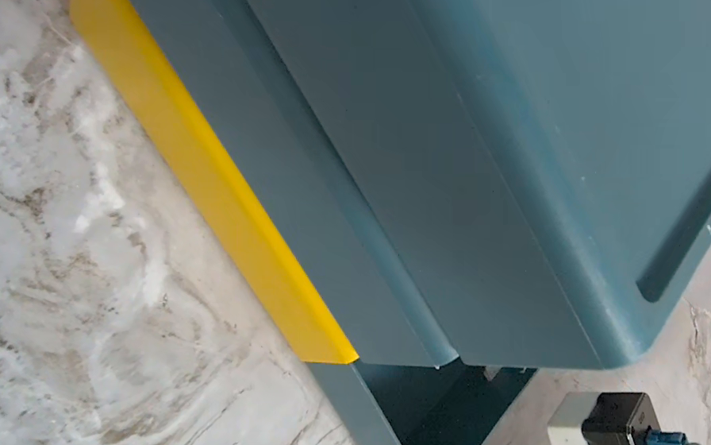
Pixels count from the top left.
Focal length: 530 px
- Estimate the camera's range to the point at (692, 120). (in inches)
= 6.3
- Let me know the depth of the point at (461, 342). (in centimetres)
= 17.9
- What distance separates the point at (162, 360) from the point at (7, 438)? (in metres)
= 0.065
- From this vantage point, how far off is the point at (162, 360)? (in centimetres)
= 28.9
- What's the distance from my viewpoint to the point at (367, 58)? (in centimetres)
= 14.3
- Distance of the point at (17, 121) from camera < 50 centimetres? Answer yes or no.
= yes
